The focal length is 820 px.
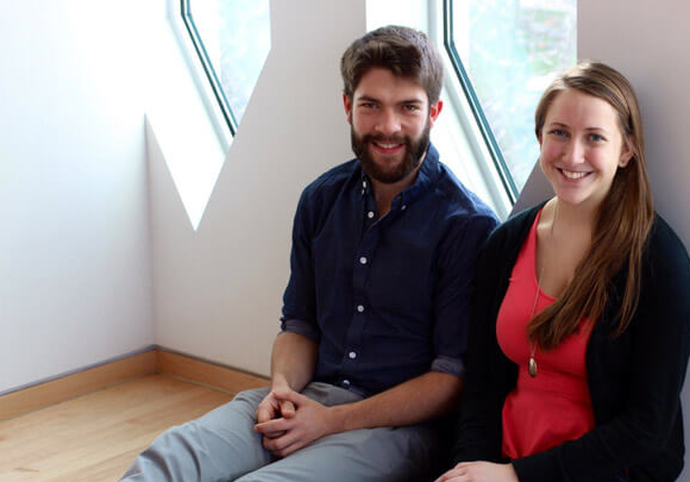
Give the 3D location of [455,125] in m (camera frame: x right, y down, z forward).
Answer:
(0.36, -0.37, 2.67)

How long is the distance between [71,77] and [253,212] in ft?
2.90

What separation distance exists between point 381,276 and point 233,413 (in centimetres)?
50

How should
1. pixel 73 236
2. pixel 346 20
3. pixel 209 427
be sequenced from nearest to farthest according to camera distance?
pixel 209 427, pixel 346 20, pixel 73 236

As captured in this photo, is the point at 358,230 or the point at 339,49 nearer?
the point at 358,230

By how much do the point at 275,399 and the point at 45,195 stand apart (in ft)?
5.04

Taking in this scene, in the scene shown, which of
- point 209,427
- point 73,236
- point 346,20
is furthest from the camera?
point 73,236

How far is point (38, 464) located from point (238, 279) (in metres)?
0.96

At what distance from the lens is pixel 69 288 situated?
3229 mm

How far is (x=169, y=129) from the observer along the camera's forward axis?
343 cm

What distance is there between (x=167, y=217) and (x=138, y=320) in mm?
468

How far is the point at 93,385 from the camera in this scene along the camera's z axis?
3342 millimetres

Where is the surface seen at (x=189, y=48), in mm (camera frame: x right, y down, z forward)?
(-657, -815, 3479)

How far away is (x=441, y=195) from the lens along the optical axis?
2.06 meters

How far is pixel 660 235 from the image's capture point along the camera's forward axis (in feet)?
5.43

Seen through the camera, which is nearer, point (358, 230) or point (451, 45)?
point (358, 230)

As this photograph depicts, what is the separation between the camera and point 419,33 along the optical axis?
2.06m

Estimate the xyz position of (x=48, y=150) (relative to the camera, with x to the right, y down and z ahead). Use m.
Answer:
(-1.12, -0.34, 3.09)

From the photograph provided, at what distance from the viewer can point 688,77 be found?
5.79 feet

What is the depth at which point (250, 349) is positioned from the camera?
10.4ft

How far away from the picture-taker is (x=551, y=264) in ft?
5.82

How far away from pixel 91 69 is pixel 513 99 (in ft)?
5.53

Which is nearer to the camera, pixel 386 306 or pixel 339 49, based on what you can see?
pixel 386 306
